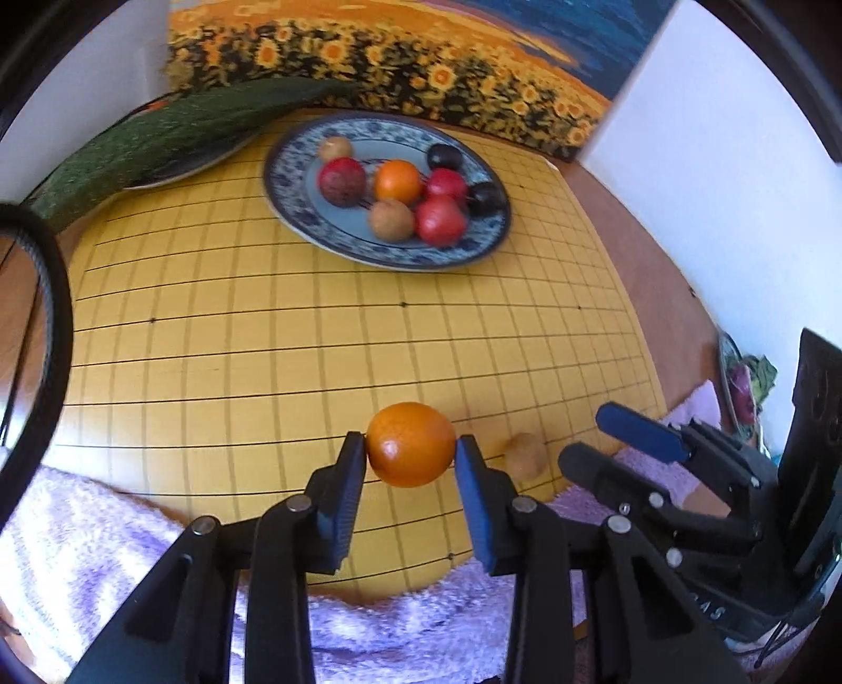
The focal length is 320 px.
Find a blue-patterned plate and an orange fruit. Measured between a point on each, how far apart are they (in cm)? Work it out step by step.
Blue-patterned plate: at (378, 136), depth ≈ 22.3 cm
Orange fruit: at (410, 442), depth ≈ 11.0 cm
Gap in the image plane ≈ 21.8 cm
Depth gap = 22.3 − 11.0 = 11.3 cm
Distance = √(gap in the image plane² + depth gap²) = √(21.8² + 11.3²) = 24.6 cm
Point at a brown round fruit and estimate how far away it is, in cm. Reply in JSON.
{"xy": [390, 219], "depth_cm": 16.6}
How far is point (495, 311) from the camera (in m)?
0.194
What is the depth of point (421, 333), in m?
0.173
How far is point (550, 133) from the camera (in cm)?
30.0
